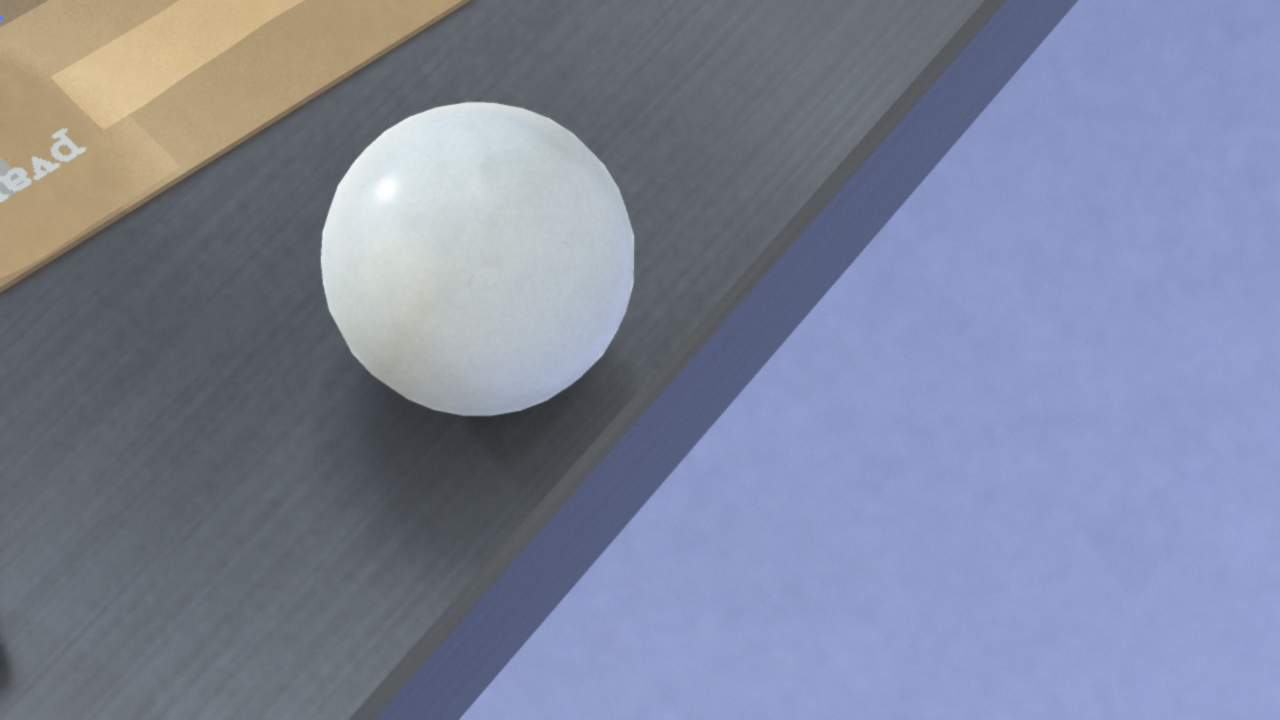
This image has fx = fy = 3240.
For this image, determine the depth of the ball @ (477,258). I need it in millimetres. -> 422
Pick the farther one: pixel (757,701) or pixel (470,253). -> pixel (757,701)
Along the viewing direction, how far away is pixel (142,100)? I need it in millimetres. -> 485
